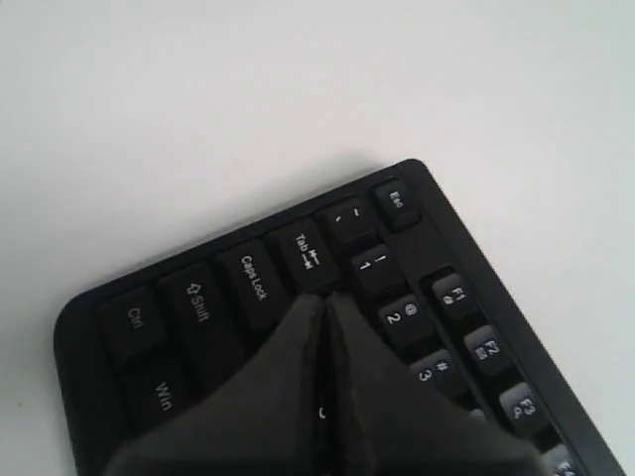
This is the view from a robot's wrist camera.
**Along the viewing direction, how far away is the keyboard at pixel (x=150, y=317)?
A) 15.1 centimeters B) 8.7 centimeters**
A

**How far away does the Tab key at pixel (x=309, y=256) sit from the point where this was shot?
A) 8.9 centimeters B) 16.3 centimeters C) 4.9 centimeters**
B

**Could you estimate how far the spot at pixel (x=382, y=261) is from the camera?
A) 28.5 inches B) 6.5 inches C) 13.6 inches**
B

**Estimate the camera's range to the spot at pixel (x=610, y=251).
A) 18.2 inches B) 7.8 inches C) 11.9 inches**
B

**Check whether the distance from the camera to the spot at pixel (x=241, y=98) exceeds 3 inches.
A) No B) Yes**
B

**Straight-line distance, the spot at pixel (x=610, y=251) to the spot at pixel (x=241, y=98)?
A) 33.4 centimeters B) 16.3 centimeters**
B

